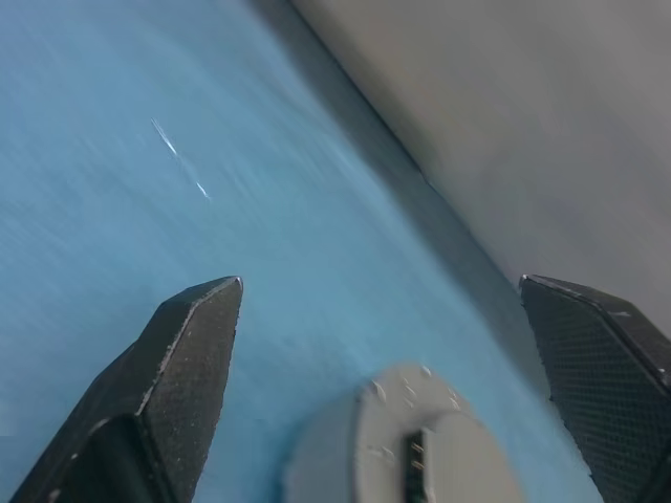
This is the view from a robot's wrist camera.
What depth would a depth sensor at the camera report for the spot at pixel [211, 309] (inches)? Tell me briefly. -> That's 3.3 in.
What depth would a depth sensor at the camera report for the spot at pixel [304, 377] (inches)? Tell me briefly. -> That's 6.2 in.
What depth would a depth sensor at the camera report for the spot at pixel [609, 377] (inches)? Tell me briefly. -> That's 2.8 in.
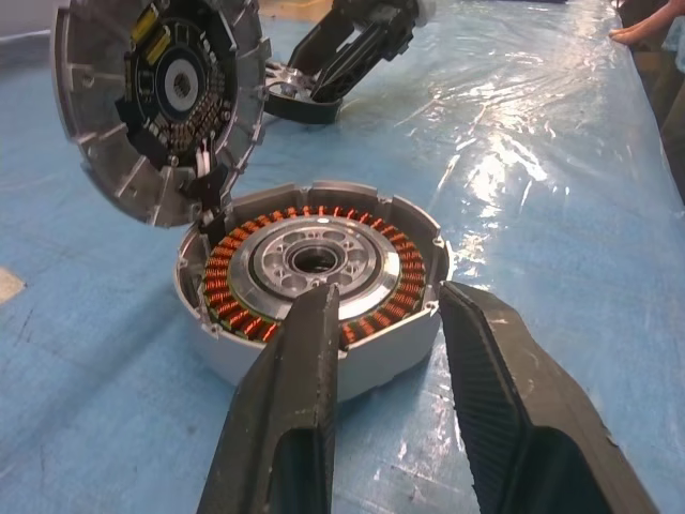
What depth would a depth sensor at the camera report for the spot at pixel [334, 212] (inches)? Tell me briefly. -> That's 7.0 in.
What depth would a depth sensor at the camera report for the spot at pixel [271, 160] (inches)? Tell me briefly. -> That's 10.7 in.
What depth would a depth sensor at the camera report for the spot at pixel [404, 409] (inches)? Tell me briefly. -> That's 5.5 in.
